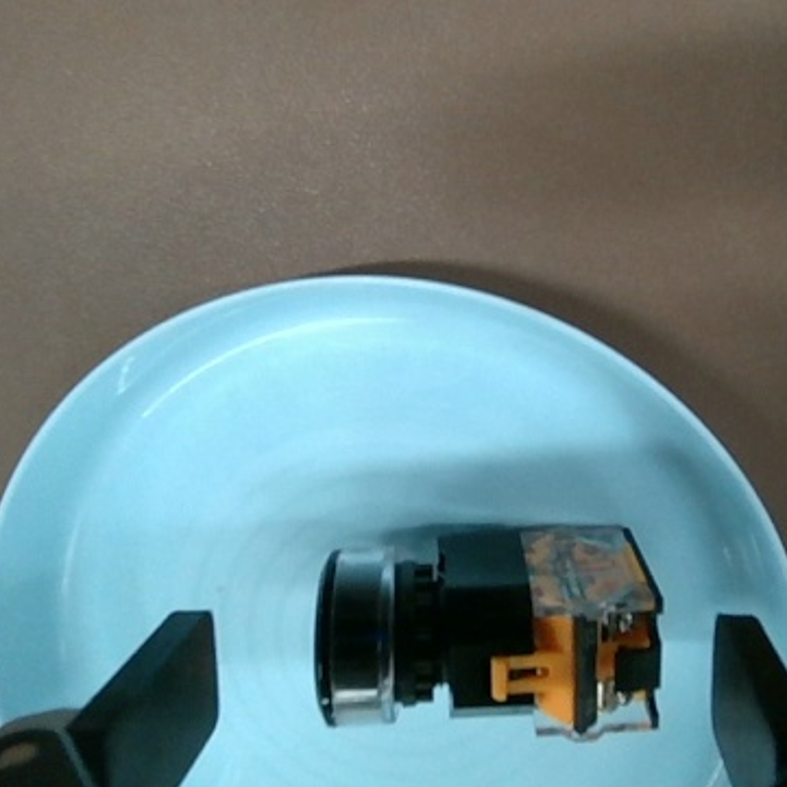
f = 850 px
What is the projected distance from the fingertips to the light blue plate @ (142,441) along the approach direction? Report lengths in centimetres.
~2.7 centimetres
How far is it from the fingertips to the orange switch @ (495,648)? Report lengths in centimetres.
~0.9 centimetres
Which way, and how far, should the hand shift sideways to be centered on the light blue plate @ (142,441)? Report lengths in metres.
0.073 metres left
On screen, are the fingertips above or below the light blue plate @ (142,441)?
below
